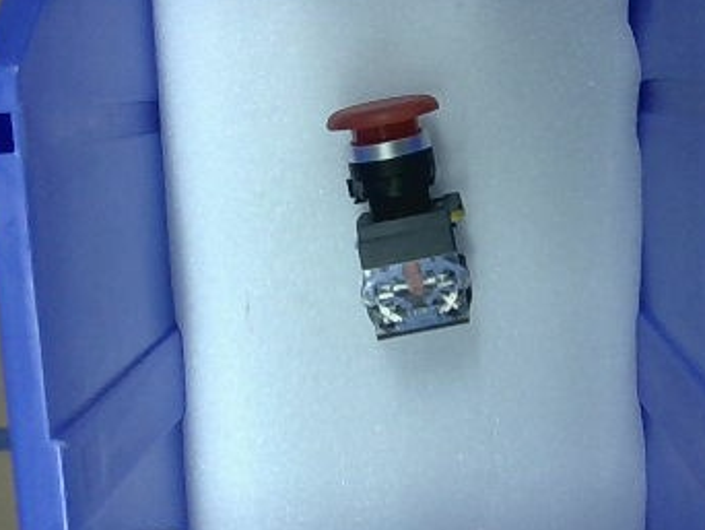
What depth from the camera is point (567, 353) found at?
34.9cm

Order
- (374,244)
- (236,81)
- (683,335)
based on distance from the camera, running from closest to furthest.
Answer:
(683,335) → (374,244) → (236,81)

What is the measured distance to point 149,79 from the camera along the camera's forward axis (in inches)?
13.30

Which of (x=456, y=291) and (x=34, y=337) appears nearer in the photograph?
(x=34, y=337)

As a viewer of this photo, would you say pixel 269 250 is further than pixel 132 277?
Yes

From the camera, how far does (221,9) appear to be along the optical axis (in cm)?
33.6

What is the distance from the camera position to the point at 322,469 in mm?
366

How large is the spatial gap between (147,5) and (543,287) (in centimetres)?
17.3

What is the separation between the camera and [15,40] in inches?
9.76

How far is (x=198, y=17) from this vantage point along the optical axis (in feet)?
1.107

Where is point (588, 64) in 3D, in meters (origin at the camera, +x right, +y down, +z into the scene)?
(0.083, -0.070, 0.328)

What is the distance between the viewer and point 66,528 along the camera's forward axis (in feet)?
0.864

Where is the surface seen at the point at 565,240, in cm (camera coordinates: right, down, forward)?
(7.7, -0.9, 34.1)

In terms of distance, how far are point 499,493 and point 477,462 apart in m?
0.015

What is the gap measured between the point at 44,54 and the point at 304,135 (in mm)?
108

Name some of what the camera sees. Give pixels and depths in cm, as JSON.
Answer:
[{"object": "red-capped button", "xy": [403, 232], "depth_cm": 31.6}]

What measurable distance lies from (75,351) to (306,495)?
0.127 metres

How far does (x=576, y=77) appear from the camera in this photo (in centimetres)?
33.0
